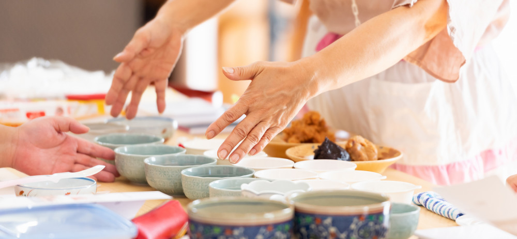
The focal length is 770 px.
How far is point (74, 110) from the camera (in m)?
1.826
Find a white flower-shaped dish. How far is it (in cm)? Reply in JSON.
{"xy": [273, 188], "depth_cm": 101.3}
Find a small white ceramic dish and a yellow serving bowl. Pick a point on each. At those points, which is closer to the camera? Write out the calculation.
Small white ceramic dish: at (58, 187), depth: about 111.3 cm
Yellow serving bowl: at (364, 166), depth: about 124.6 cm
Comparison: 111.3 < 124.6
Answer: small white ceramic dish
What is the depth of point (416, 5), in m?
1.251
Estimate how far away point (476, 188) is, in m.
0.942
